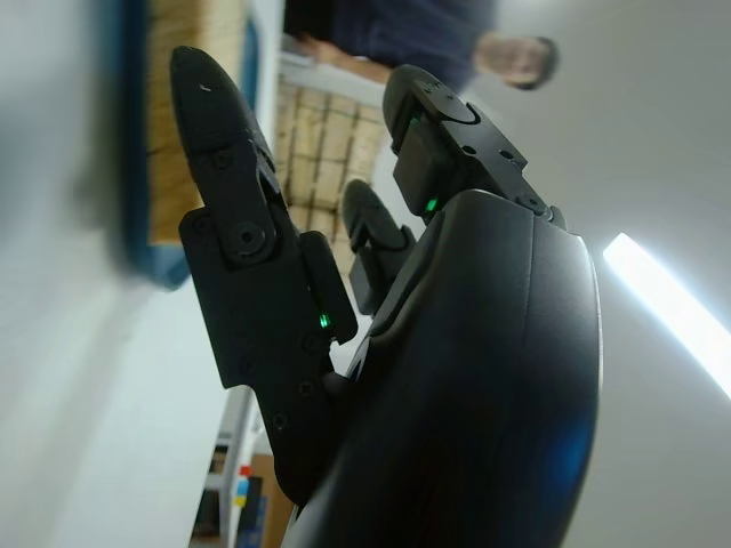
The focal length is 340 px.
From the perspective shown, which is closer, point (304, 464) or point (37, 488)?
point (304, 464)

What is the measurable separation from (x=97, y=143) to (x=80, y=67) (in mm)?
25

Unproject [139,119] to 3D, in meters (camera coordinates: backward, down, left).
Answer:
(-0.136, -0.060, 0.086)

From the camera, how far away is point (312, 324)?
2.96 inches

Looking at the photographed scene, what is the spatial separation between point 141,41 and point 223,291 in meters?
0.117

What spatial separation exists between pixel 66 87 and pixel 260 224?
8.3 centimetres

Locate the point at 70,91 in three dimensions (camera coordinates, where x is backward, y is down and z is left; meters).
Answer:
(-0.103, -0.054, 0.087)

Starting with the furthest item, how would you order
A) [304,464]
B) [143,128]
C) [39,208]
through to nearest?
[143,128], [39,208], [304,464]

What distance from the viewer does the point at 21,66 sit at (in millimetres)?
83

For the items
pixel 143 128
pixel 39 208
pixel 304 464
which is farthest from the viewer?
pixel 143 128

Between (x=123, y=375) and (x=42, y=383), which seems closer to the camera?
(x=42, y=383)

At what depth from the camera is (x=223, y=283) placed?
7.6 cm

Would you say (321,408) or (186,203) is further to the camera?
(186,203)

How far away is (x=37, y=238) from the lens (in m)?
0.099

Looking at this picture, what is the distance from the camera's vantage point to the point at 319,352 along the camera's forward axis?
2.93 inches

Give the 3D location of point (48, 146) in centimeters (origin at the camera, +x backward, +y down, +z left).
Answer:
(-9.8, -3.6, 8.9)

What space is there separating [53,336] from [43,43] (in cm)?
8.8

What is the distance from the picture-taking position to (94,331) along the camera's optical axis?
139 mm

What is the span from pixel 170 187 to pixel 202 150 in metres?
0.072

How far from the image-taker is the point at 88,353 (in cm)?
13.7

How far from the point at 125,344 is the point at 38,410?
0.061m

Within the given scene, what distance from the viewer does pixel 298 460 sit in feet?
0.231

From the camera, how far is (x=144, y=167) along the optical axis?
141 mm
